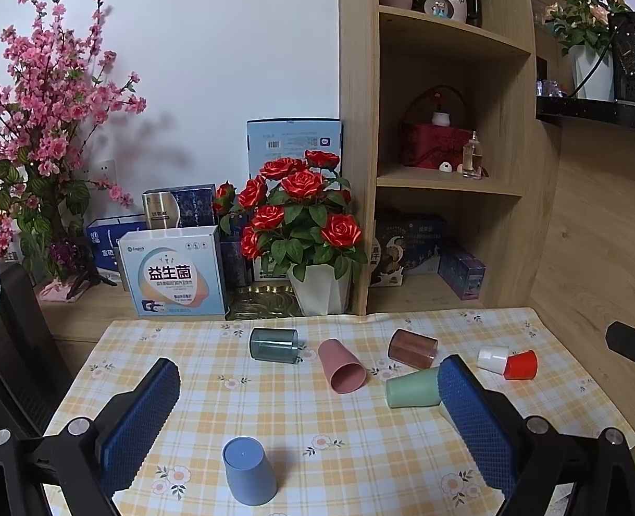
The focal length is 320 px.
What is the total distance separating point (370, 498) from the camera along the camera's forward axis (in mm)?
350

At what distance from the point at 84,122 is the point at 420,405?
1.194 meters

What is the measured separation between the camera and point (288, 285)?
96.2 centimetres

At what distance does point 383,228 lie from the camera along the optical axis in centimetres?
88.7

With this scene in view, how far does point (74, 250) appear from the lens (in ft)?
2.786

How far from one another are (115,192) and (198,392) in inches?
25.49

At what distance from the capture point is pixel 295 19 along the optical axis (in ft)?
2.481

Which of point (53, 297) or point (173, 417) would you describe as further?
point (53, 297)

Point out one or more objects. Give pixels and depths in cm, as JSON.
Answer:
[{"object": "checked tablecloth", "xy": [361, 510], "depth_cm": 33.3}, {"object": "blue cup", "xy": [249, 471], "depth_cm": 30.6}]

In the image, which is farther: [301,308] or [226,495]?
[301,308]

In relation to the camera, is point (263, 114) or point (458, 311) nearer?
point (458, 311)

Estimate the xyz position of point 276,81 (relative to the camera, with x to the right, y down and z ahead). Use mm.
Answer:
(-116, -517, 834)

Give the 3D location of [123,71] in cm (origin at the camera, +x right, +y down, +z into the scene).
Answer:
(-60.7, -59.9, 75.5)

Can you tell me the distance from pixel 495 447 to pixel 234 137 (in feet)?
3.179

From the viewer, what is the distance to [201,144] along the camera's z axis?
0.889 m

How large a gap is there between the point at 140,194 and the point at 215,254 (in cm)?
42.9

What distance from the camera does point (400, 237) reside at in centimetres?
90.5

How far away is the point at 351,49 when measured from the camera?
0.661m
